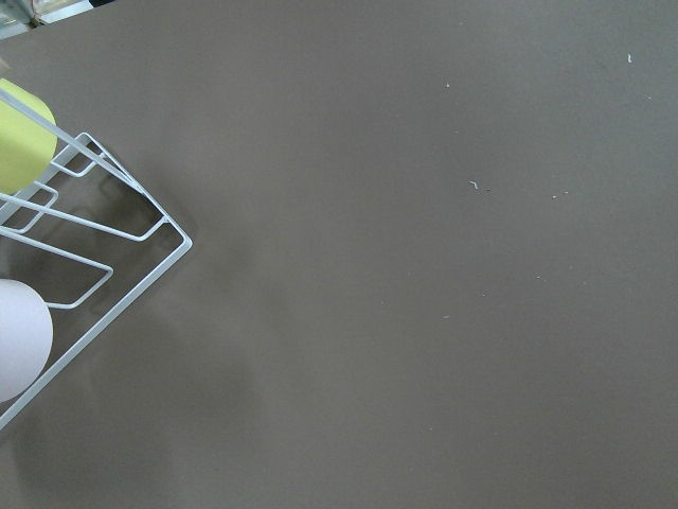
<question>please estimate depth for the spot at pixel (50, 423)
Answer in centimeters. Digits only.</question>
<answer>38.7</answer>
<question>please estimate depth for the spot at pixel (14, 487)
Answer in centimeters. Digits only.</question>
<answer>38.2</answer>
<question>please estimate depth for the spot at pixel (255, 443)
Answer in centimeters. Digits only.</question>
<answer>36.9</answer>
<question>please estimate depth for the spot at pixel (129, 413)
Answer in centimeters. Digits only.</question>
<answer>38.3</answer>
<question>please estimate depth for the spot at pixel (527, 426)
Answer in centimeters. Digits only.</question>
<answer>35.3</answer>
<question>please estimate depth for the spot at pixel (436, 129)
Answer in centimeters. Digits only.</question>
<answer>39.7</answer>
